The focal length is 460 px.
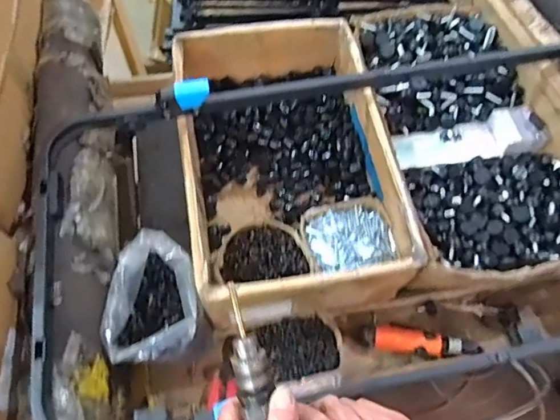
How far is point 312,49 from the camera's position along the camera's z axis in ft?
3.088

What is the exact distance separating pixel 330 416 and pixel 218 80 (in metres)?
0.721

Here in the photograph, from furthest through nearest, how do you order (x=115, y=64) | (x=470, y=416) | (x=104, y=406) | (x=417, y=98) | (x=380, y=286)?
(x=115, y=64) → (x=470, y=416) → (x=417, y=98) → (x=380, y=286) → (x=104, y=406)

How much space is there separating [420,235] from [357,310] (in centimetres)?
20.1

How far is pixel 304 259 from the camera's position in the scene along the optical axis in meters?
0.772

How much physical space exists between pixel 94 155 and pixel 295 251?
36.7 centimetres

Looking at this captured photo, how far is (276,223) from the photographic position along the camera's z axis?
2.649 feet

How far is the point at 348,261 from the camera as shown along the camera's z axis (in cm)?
76.6

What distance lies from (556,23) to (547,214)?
49.7cm

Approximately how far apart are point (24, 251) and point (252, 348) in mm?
412

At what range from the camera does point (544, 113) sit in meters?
0.877

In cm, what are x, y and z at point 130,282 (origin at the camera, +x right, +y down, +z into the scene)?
(-22.7, 11.0, 69.5)

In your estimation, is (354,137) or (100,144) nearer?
(100,144)

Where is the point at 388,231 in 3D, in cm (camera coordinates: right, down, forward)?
(18.7, 3.8, 78.9)

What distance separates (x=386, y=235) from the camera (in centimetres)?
78.4

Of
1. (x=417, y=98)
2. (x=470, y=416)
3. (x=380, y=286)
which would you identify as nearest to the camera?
(x=380, y=286)

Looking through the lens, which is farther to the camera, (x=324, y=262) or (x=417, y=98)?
(x=417, y=98)

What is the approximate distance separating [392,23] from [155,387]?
2.779ft

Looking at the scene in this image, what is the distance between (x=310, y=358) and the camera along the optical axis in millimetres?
726

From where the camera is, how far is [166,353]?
2.198 feet

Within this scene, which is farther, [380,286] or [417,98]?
[417,98]

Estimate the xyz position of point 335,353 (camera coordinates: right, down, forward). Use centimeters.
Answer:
(8.9, 23.1, 73.6)

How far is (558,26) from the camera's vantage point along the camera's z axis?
3.248 feet
